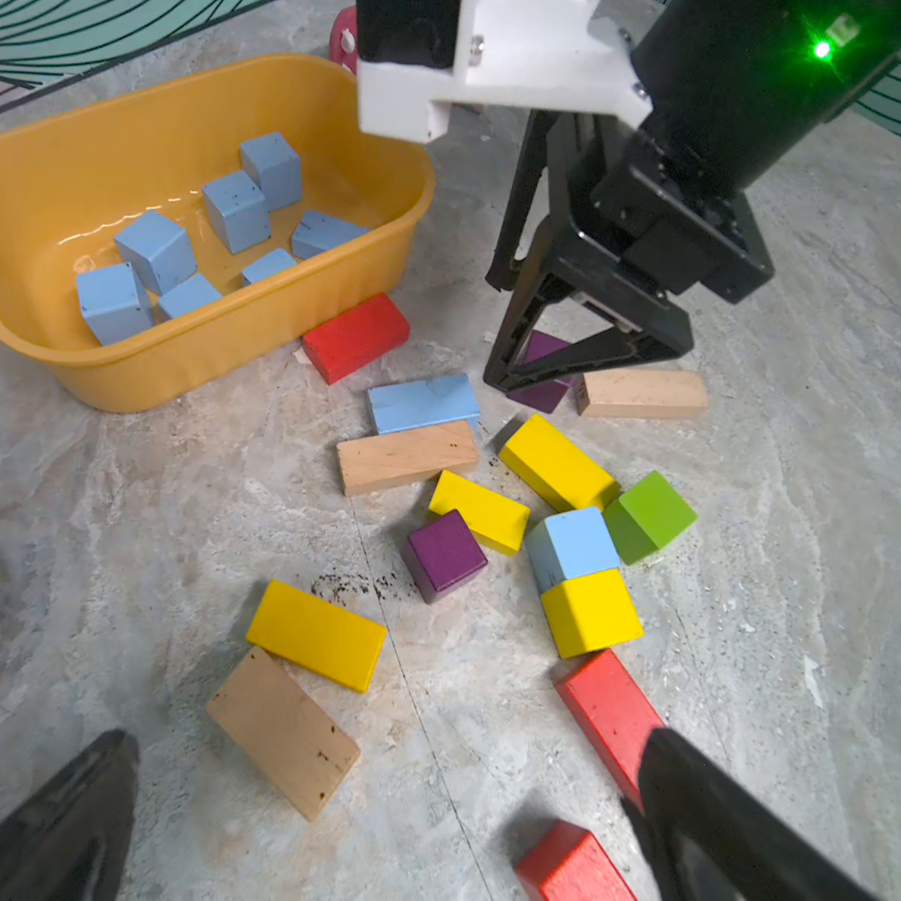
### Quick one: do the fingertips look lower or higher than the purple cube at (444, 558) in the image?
In the image, the fingertips appear lower than the purple cube at (444, 558).

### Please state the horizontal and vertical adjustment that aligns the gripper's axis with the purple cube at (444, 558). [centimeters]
To line the gripper up with the purple cube at (444, 558) in its own frame, it should move 2.6 cm to the right and 5.8 cm down.

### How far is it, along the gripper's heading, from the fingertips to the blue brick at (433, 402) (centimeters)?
20.9 cm ahead.

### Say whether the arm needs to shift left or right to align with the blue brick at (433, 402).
Right!

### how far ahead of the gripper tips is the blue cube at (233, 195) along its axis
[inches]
11.5 in from the fingertips.

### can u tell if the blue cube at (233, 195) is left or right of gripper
Left for the blue cube at (233, 195).

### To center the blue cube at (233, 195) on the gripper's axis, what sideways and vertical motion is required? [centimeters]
In the tool frame, pointing the fingers straight at the blue cube at (233, 195) calls for a shift of 9.7 cm to the left and 8.3 cm up.

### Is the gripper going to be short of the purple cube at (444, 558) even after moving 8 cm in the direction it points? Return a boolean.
True

